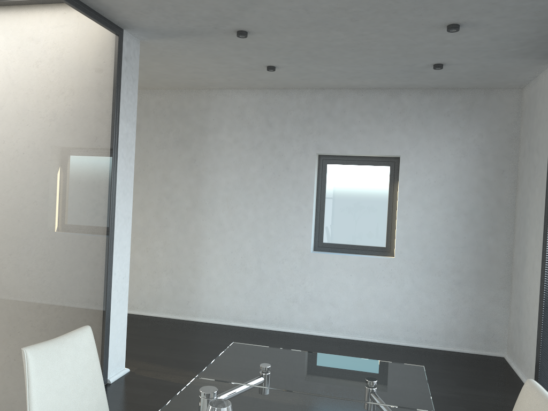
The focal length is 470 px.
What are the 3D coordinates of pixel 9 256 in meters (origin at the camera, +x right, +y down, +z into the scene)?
(-1.46, 0.28, 2.62)

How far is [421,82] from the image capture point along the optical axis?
4.71 m

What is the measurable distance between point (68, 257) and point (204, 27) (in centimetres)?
187

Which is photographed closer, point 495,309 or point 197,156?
point 495,309

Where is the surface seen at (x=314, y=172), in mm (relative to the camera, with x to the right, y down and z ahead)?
(446, -363, 5235)

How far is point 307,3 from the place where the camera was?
2.94 meters

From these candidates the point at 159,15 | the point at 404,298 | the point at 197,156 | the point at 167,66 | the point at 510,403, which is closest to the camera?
the point at 159,15

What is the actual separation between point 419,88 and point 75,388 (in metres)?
4.36

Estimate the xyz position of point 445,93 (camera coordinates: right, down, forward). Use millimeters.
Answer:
(1777, -1156, 4917)

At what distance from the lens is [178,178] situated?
5.60 meters

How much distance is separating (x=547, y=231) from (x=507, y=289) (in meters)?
1.22

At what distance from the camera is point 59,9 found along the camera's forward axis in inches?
114

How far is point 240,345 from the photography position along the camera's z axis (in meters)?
2.38

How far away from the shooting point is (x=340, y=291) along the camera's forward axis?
517 centimetres

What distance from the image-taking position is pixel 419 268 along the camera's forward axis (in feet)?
16.4

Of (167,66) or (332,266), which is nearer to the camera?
(167,66)

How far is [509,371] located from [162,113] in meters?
4.55

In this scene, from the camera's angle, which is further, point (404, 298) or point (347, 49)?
point (404, 298)

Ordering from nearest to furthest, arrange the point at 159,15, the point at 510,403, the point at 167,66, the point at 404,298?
the point at 159,15
the point at 510,403
the point at 167,66
the point at 404,298

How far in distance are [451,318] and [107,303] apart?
3399 millimetres

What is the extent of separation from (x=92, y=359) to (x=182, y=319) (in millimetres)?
3889

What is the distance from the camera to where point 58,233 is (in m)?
3.01

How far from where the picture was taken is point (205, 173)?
5.52 meters
